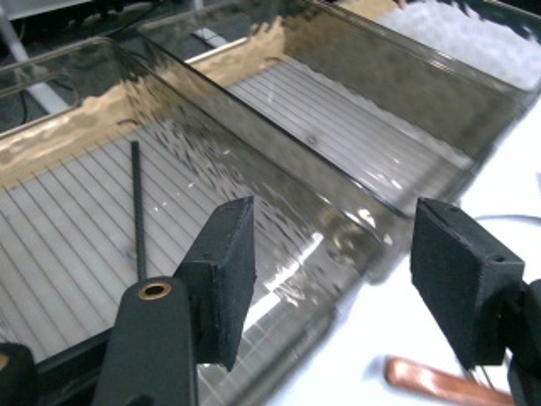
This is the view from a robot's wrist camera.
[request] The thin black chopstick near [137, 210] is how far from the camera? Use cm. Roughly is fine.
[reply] 27
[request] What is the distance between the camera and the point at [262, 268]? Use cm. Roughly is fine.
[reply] 25
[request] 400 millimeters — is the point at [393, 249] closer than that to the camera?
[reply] yes
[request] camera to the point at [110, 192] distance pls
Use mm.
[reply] 286
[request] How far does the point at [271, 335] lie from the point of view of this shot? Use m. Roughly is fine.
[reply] 0.22
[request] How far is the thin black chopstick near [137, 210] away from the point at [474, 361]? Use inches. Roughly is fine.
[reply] 10
